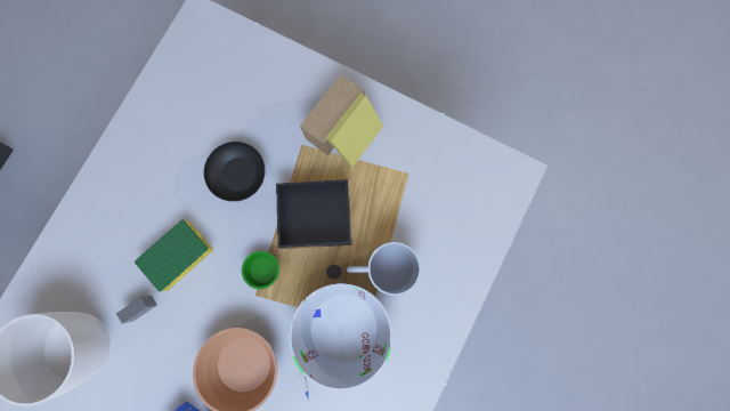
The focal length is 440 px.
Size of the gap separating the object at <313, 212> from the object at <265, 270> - 1.7 cm
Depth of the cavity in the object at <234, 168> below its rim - 2.7 cm
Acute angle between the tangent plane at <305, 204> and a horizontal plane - 0 degrees
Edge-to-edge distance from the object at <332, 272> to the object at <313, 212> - 3.4 cm
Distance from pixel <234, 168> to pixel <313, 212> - 17.3 cm
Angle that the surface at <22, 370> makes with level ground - 86 degrees
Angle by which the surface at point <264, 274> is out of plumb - 90 degrees
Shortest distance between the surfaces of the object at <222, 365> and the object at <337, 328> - 3.8 cm
